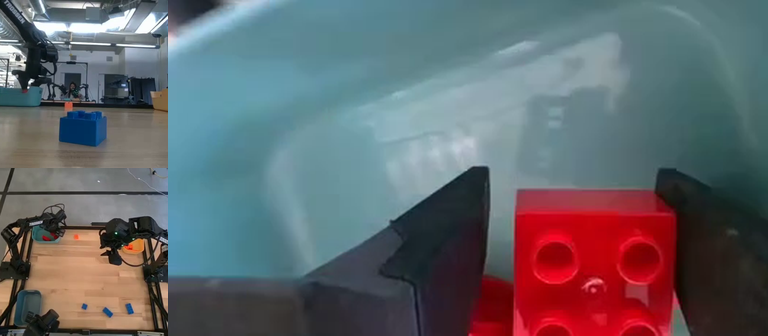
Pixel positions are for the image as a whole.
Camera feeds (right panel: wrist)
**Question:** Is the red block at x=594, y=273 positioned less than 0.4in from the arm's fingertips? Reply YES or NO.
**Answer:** NO

